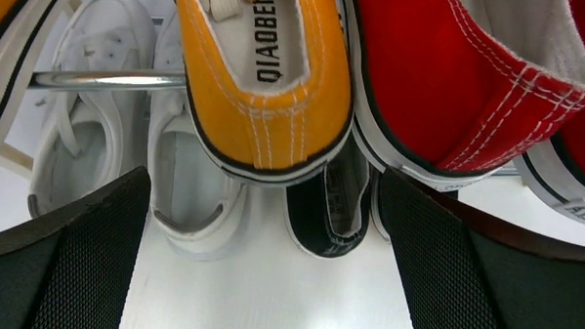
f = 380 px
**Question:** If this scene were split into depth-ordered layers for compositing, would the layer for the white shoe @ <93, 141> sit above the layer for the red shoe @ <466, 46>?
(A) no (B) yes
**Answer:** (A) no

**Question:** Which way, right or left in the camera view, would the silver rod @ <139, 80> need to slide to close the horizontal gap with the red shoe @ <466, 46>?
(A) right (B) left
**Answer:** (A) right

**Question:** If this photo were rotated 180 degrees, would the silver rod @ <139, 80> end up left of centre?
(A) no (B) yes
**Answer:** (A) no

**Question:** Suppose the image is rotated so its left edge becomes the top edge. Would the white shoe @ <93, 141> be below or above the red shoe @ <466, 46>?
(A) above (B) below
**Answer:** (A) above

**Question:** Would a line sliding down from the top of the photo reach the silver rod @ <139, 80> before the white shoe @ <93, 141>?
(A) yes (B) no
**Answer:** (A) yes

